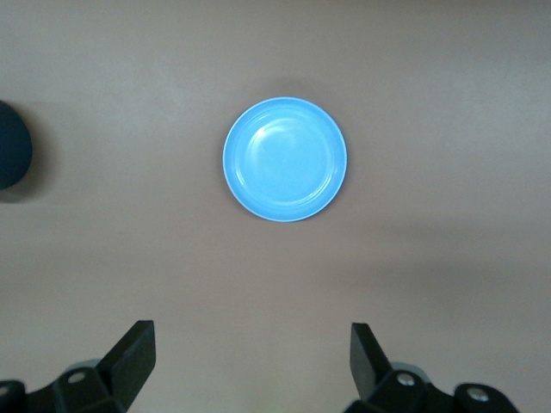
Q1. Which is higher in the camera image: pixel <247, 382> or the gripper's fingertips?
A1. the gripper's fingertips

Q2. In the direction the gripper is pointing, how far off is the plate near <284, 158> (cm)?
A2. 39.9

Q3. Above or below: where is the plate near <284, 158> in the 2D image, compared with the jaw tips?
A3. above

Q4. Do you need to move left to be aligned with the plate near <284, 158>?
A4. no

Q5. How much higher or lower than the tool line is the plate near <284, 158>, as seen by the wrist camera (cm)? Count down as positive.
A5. -9.5

